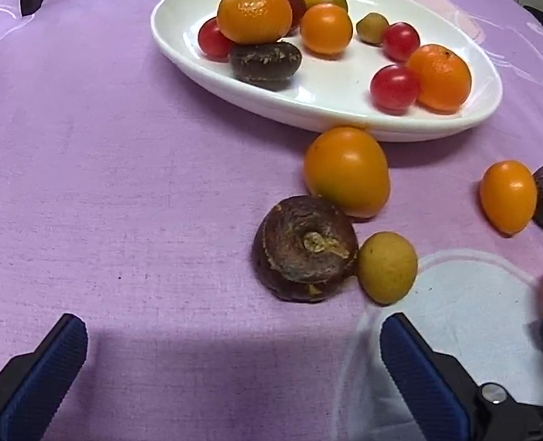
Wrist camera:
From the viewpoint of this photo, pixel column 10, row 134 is 17.2 cm away.
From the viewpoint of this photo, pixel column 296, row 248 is 13.3 cm away.
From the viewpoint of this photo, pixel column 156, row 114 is 19.2 cm away.
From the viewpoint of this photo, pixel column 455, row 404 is 6.8 cm away.
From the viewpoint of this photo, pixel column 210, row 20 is 21.0 cm away.
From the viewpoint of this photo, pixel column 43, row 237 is 14.0 cm away.
